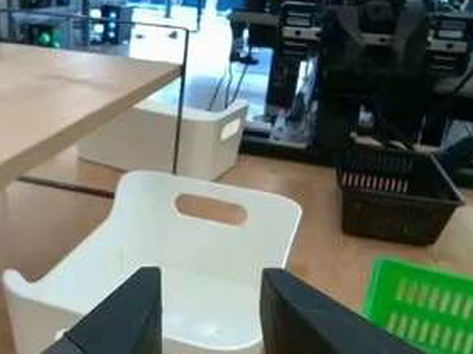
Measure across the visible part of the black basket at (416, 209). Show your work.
True span ~ 10.9 cm
Edge pixels: (340, 186), (460, 206)
Apparent span = sqrt((460 - 340)**2 + (206 - 186)**2) = 122 px
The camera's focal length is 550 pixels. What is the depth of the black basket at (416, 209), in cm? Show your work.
Distance = focal length * true span / apparent span = 550 * 10.9 / 122 = 49.1 cm
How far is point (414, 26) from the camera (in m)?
0.504
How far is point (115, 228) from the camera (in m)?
0.402
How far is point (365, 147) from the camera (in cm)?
66.8
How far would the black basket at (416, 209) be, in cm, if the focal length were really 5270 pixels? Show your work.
Distance = focal length * true span / apparent span = 5270 * 10.9 / 122 = 470.8 cm
